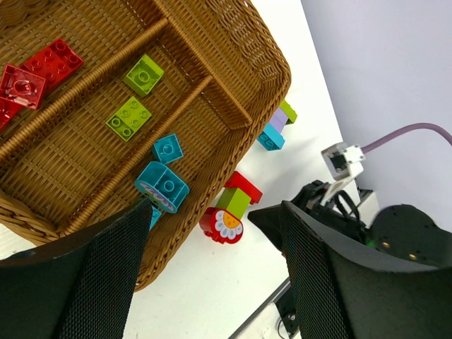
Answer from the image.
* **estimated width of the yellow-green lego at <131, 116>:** 0.031 meters
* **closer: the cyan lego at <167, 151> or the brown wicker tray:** the brown wicker tray
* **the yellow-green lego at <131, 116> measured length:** 0.045 meters
